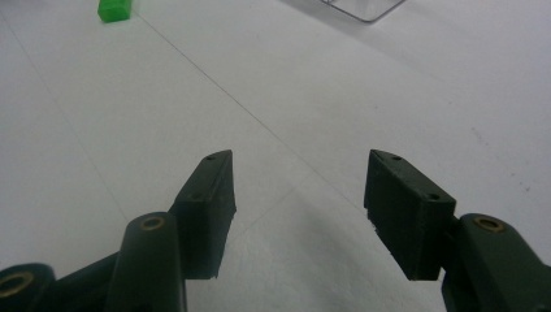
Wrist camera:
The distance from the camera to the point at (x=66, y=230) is 14.7 centimetres.
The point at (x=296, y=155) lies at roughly 16.4 centimetres from the camera.
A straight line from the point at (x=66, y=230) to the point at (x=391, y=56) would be 23.1 centimetres long.
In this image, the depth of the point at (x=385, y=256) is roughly 13.1 centimetres.
